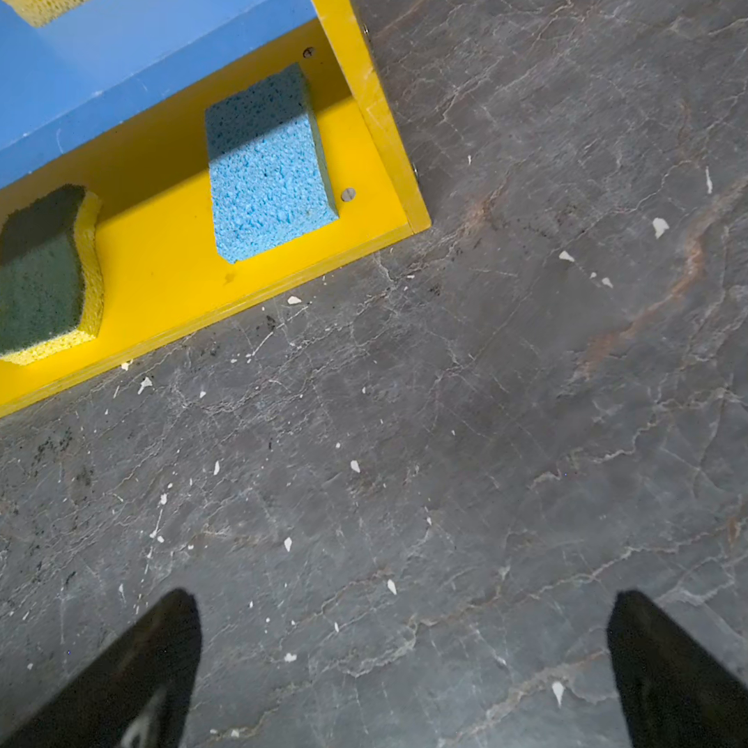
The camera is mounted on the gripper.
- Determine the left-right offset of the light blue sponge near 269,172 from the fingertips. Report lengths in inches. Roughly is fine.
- Left 4 inches.
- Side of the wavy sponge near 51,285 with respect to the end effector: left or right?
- Left.
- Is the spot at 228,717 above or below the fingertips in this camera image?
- Below.
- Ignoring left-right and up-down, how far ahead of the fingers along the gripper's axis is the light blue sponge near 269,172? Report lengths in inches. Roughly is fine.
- About 10 inches.
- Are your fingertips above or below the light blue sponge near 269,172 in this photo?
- Below.
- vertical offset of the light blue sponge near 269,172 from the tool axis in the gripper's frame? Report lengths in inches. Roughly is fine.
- Up 2 inches.
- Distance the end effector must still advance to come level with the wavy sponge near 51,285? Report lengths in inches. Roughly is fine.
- About 9 inches.
